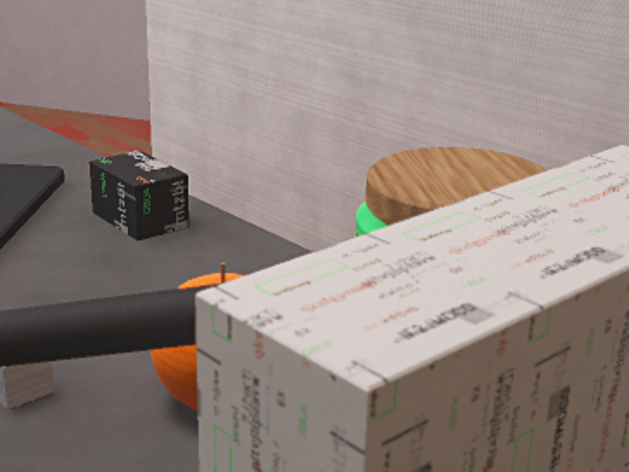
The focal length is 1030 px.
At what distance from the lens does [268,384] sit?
26.6cm

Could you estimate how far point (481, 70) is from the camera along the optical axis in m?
0.865

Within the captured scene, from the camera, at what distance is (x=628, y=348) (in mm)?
320

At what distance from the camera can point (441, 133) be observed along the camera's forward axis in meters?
0.913

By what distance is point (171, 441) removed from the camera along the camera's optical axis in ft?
1.606

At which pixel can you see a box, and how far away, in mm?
[139,194], 702 mm

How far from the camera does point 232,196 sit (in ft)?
3.830

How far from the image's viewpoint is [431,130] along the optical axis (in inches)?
36.26

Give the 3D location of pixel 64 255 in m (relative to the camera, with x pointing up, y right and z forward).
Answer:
(-0.013, -0.169, 0.689)

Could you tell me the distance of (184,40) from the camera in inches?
45.81

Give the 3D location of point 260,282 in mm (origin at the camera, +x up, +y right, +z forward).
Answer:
(-13, -15, 287)
